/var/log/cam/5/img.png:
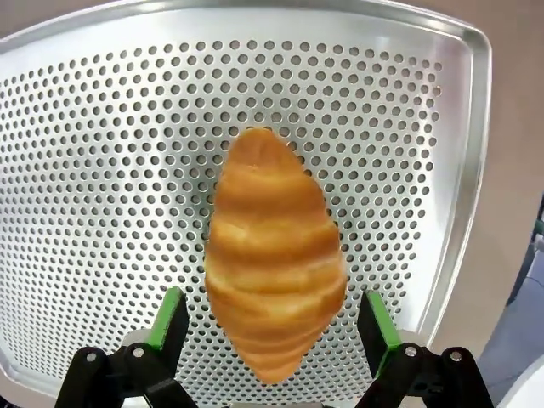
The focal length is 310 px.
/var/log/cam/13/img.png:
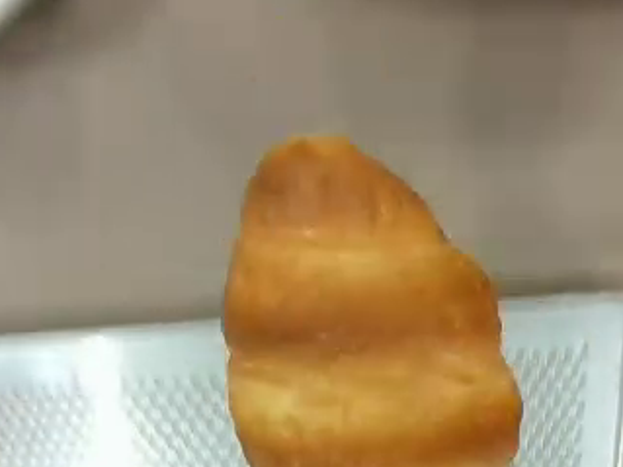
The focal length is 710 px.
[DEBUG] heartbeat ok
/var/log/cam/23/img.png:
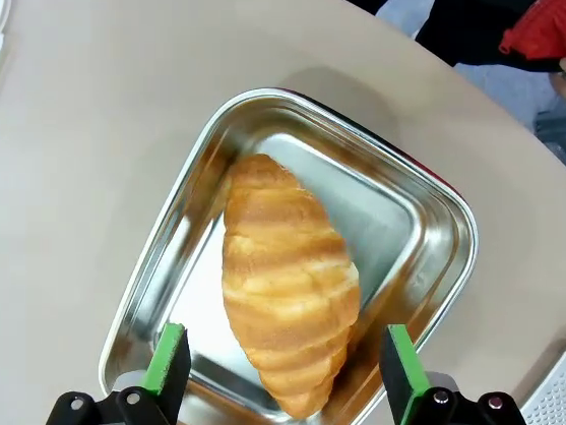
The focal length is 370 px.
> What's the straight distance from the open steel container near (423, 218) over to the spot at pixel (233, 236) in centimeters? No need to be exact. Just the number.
10
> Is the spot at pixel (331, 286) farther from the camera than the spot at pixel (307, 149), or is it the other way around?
spot at pixel (307, 149)
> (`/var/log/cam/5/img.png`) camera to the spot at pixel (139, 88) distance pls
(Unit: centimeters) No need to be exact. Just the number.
13
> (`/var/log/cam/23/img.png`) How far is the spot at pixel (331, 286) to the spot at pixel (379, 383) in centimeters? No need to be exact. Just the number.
5
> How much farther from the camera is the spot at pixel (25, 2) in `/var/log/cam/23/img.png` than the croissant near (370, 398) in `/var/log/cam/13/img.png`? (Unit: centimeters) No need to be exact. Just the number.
10
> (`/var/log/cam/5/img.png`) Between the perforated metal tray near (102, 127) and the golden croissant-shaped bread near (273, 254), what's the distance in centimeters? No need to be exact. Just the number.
11
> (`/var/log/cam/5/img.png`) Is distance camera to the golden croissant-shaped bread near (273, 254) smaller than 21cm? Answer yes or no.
yes
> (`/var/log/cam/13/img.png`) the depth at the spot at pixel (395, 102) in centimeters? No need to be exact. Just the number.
29
